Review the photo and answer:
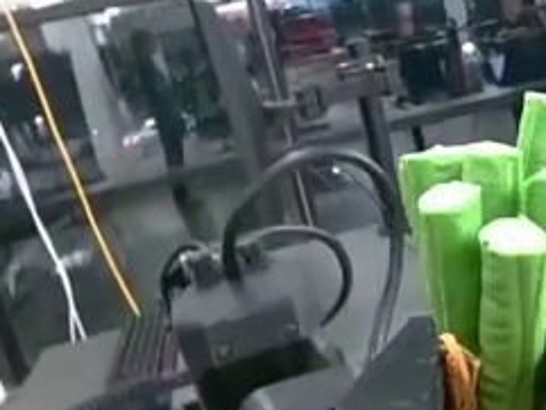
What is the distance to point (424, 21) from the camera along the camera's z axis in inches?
144.68

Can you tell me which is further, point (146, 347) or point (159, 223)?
point (159, 223)

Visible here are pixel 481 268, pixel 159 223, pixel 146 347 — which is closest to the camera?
pixel 481 268

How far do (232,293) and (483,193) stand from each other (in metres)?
0.247

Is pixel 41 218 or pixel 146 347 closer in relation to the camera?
pixel 146 347

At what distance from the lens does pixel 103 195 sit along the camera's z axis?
148.78 inches

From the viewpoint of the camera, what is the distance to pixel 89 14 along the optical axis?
11.864 feet

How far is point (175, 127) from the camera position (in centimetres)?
369.4

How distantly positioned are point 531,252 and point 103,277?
3.909 meters

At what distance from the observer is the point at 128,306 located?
3.919m

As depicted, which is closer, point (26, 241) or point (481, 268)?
point (481, 268)

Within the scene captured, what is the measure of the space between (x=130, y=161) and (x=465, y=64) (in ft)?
5.741

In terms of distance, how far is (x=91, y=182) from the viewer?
3772mm

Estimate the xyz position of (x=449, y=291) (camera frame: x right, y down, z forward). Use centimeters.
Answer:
(2.4, 1.2, 9.5)

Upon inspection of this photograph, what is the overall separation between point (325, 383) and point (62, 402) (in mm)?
1104

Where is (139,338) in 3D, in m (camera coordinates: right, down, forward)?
(-0.244, 0.255, 1.465)

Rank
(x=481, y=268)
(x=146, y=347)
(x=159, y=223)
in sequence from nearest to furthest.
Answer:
(x=481, y=268)
(x=146, y=347)
(x=159, y=223)

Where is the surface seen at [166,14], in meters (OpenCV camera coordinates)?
(-0.472, -0.887, 3.597)

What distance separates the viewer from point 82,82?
3.684 m

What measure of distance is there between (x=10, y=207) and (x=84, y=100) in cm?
64.1

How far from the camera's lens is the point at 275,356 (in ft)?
1.053

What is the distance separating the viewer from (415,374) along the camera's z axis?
80mm
